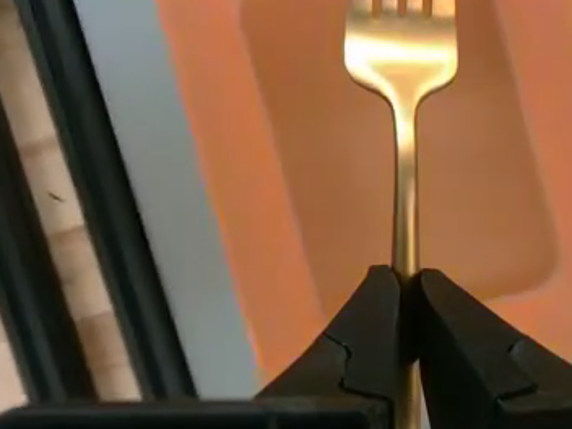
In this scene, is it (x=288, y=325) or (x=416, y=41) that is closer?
(x=416, y=41)

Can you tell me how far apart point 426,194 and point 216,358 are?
123 millimetres

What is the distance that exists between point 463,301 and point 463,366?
0.020m

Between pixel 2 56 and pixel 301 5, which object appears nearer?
pixel 301 5

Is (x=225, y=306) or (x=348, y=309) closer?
(x=348, y=309)

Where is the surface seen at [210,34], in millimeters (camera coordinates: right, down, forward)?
(-33, -80, 238)

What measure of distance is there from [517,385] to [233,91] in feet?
0.662

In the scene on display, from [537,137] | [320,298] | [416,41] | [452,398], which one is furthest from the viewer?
[320,298]

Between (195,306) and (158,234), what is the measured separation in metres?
0.037

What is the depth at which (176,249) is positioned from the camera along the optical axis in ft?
0.826

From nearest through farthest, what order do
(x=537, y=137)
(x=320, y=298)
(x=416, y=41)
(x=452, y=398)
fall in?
1. (x=452, y=398)
2. (x=416, y=41)
3. (x=537, y=137)
4. (x=320, y=298)

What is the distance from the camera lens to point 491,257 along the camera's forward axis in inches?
8.64

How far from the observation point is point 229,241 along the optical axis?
0.810ft

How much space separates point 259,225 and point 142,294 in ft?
0.194

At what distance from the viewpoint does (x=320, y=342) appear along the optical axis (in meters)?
0.073

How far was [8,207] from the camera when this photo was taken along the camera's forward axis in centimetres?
25.7

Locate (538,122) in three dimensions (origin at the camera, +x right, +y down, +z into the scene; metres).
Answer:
(0.106, -0.039, 0.208)

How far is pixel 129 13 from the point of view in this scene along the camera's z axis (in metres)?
0.242

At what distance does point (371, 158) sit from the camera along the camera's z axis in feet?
0.747

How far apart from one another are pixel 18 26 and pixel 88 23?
0.041 meters

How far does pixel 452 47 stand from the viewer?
0.107 meters

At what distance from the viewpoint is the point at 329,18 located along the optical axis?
0.225 meters

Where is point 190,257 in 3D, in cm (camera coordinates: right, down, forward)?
(-4.3, 2.0, 25.1)
